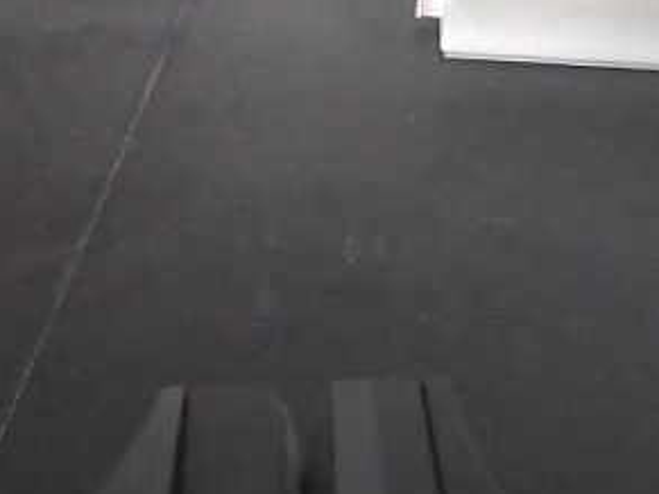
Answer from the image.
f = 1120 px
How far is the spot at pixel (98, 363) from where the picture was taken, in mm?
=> 354
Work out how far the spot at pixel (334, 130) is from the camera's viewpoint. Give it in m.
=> 0.483
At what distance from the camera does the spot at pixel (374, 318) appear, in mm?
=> 380
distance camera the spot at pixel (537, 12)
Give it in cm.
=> 51.3
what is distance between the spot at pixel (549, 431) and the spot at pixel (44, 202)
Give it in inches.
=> 8.2
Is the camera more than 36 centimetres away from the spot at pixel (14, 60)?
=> Yes.
